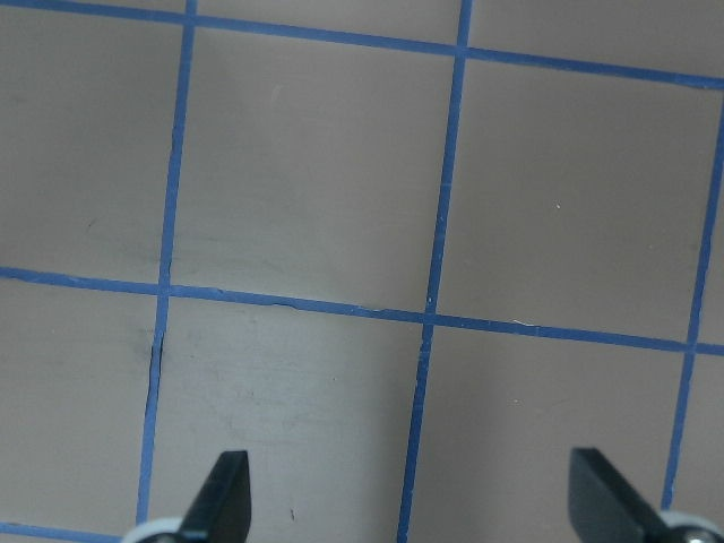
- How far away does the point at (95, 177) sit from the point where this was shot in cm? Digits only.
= 46.6
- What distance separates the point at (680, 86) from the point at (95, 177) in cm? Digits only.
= 52.9
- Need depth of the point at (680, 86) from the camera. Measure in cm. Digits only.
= 46.6
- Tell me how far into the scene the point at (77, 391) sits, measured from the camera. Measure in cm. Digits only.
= 47.6
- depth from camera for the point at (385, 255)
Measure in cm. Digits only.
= 47.2
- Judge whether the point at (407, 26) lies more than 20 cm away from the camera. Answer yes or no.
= yes
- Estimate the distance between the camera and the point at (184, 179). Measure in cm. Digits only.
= 46.7
